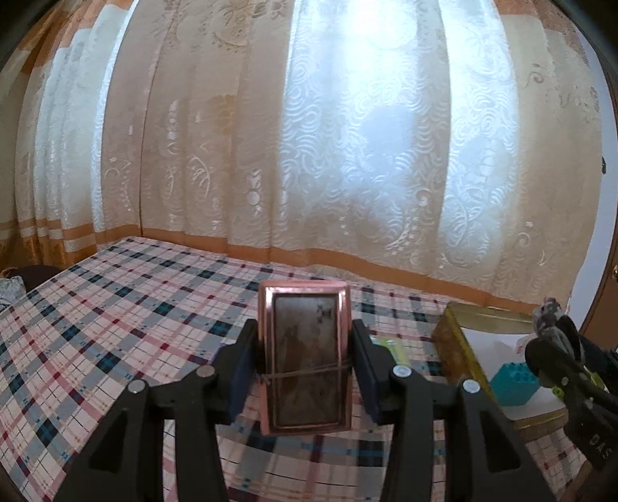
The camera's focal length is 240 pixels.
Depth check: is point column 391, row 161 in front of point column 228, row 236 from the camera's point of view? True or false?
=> True.
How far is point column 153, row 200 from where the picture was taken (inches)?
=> Roughly 16.2 inches.
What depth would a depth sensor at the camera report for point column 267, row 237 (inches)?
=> Roughly 16.0 inches.
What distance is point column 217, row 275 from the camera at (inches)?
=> Roughly 14.1 inches.
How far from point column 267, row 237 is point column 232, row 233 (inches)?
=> Roughly 2.6 inches.
